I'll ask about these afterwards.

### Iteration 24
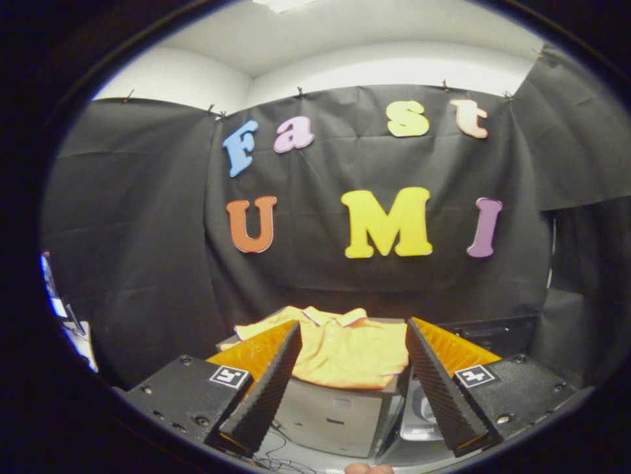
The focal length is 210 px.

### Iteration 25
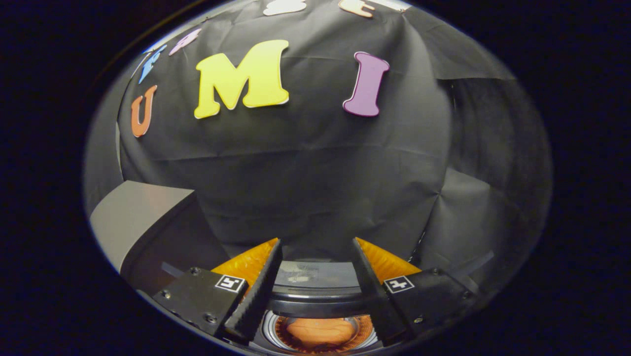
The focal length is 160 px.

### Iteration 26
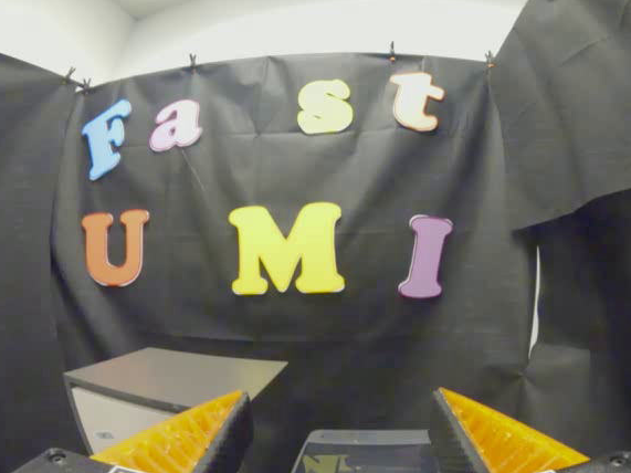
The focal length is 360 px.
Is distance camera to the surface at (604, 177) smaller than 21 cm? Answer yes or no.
no
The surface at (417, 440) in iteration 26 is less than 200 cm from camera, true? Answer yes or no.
yes
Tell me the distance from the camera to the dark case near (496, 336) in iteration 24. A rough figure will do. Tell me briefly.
Maybe 34 cm.
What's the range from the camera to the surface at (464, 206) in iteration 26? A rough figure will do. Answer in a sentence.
I'd say 107 cm.
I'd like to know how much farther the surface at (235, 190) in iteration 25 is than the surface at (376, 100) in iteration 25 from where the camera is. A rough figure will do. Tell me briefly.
Around 12 cm, I think.
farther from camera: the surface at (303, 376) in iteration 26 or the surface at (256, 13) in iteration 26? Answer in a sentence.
The surface at (256, 13) in iteration 26 is the farther one.
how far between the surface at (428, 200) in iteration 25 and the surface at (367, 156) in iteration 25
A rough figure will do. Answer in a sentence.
It comes to 33 cm.
